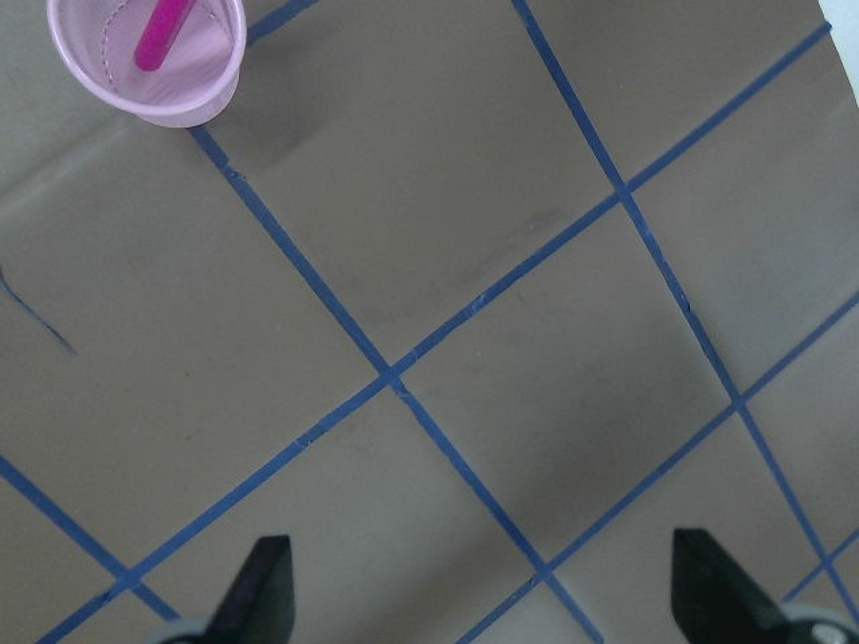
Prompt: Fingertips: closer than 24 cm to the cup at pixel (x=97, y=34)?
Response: No.

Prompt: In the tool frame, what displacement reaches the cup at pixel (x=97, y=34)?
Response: Left: 22.7 cm, up: 21.4 cm and forward: 26.1 cm.

